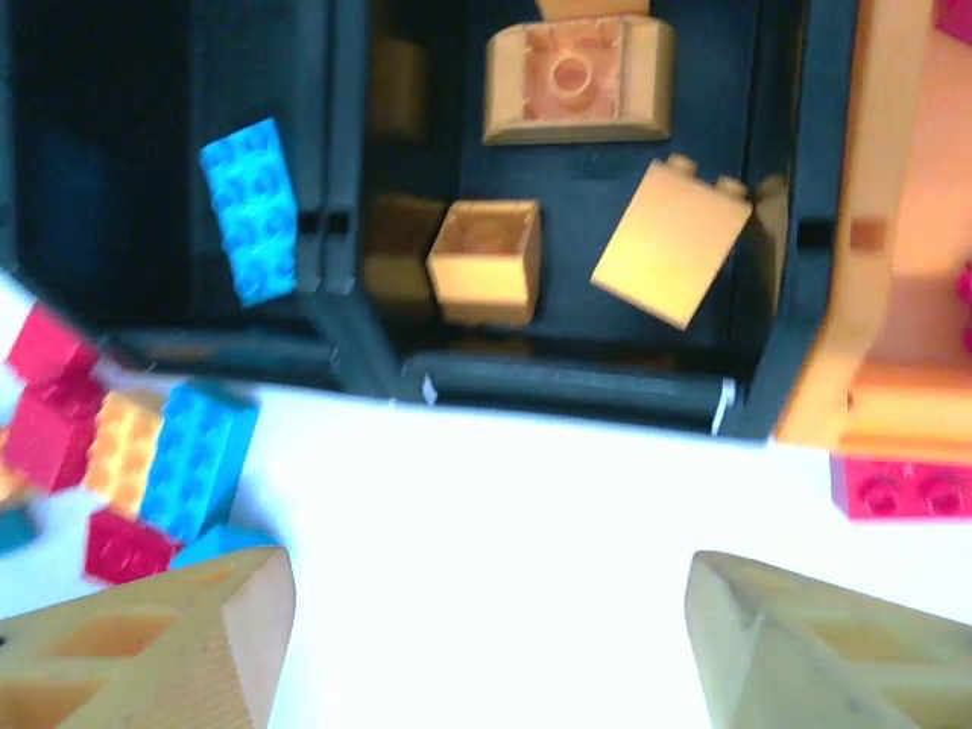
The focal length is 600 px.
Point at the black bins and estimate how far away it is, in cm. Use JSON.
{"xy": [547, 381], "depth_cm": 17.8}
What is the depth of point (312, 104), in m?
0.153
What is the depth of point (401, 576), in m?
0.248
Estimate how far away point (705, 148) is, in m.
0.197
